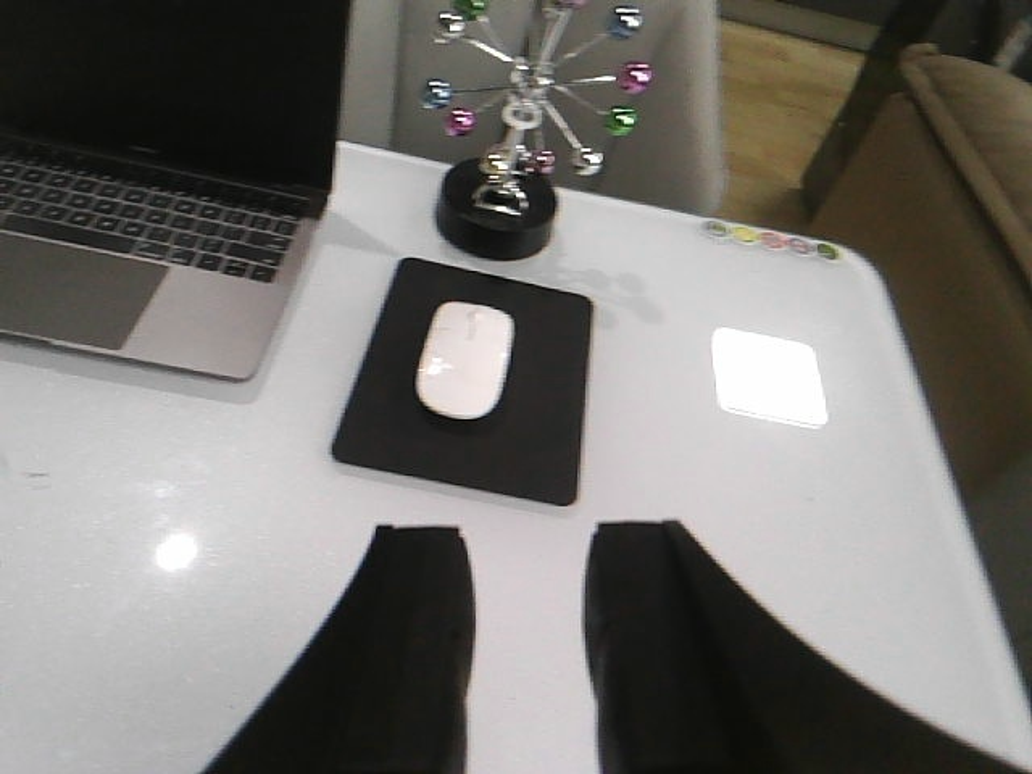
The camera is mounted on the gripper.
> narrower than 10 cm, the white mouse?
yes
